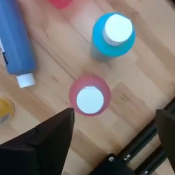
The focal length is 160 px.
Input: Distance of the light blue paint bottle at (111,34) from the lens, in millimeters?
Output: About 150 mm
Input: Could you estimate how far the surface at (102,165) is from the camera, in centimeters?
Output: About 31.5 cm
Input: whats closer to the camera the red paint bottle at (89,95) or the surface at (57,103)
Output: The red paint bottle at (89,95)
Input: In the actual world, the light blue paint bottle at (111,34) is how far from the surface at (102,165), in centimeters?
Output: About 26.6 cm
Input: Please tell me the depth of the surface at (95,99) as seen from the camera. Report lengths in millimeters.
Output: About 154 mm
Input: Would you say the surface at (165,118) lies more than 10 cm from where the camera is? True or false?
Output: False
